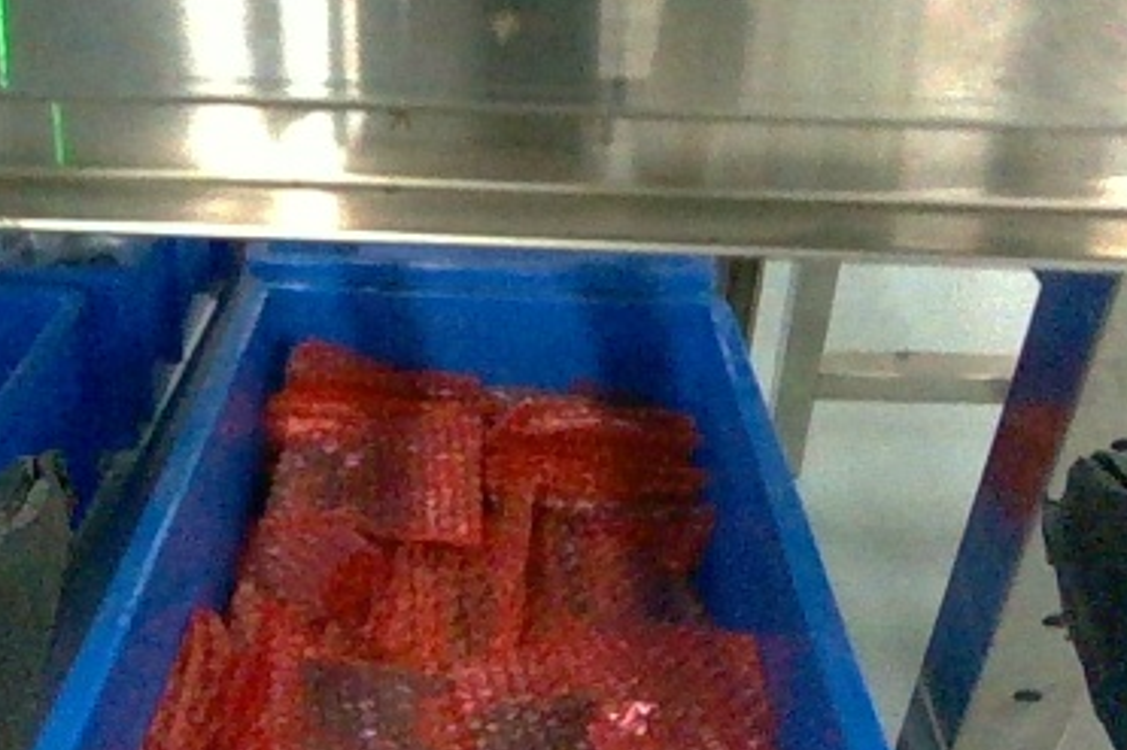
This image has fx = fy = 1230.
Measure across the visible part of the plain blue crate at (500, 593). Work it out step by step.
Actual size ~ 34.5 cm
Edge pixels: (110, 593), (830, 593)
Apparent size = 830 - 110 = 720 px
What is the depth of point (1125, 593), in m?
0.09
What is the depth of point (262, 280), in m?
0.89
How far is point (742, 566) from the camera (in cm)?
70.3
